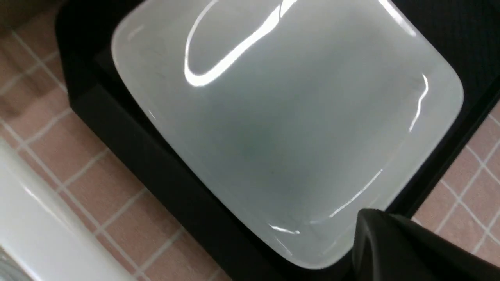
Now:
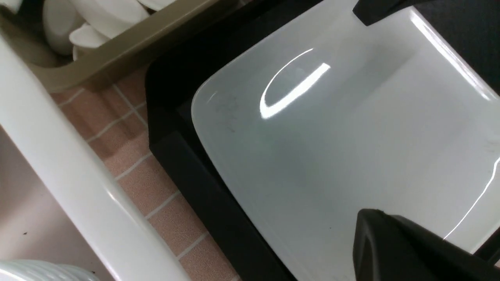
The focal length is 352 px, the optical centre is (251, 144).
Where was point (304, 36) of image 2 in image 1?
out of view
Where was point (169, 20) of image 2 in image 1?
out of view
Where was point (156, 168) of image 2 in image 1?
[72, 128]
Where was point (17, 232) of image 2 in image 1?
out of view
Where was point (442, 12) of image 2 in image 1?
out of view
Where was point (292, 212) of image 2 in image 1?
[229, 170]
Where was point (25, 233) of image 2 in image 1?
out of view
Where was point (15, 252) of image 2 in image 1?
out of view
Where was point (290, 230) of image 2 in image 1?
[227, 188]
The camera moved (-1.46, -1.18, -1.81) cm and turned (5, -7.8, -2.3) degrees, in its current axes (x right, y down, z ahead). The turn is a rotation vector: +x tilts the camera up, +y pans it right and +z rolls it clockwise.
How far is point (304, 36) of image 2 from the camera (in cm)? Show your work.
Match in image 1: out of view, so can't triangulate
Depth by eye ≈ 32.6 cm
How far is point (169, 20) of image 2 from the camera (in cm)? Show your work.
Match in image 1: out of view, so can't triangulate
Depth by eye ≈ 22.3 cm
